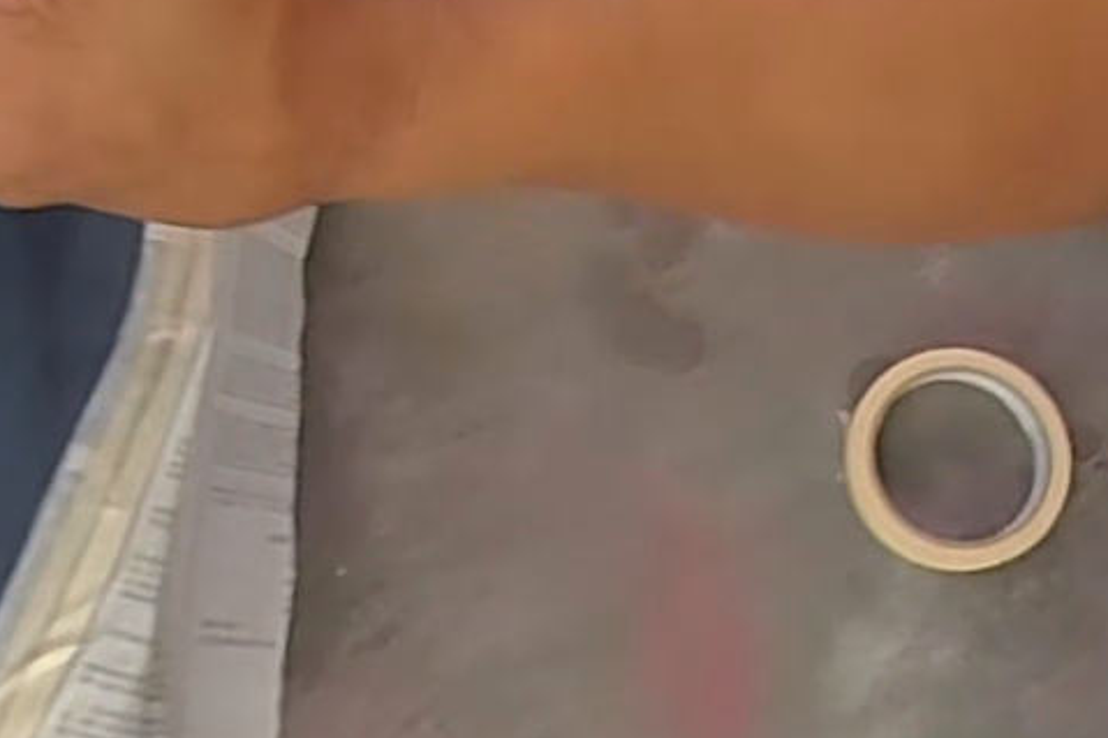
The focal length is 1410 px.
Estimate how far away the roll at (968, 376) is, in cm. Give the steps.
Opposite edges: (842, 463), (1076, 463)
Real size ≈ 10.6 cm
Size in pixels = 1076 − 842 = 234 px
Distance from the camera = focal length × real size / size in pixels = 1410 × 10.6 / 234 = 63.9 cm
